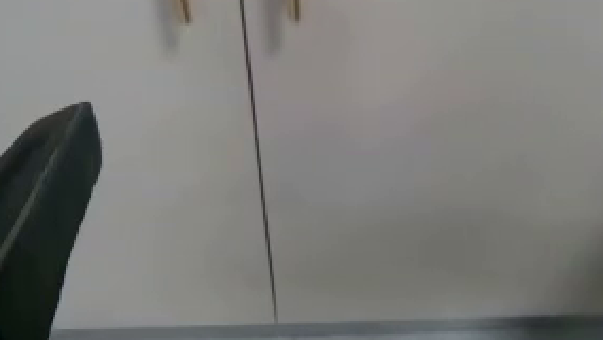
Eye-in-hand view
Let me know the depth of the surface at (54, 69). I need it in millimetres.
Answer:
Somewhere near 569 millimetres.
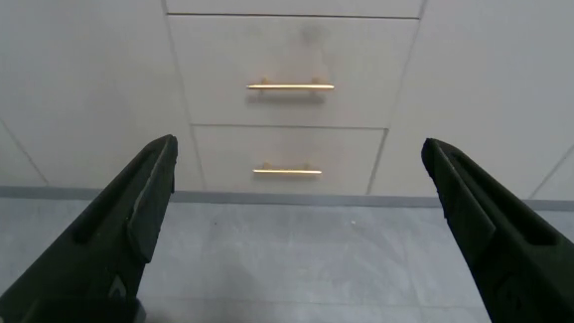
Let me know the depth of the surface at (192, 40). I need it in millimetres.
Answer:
Somewhere near 535 millimetres.
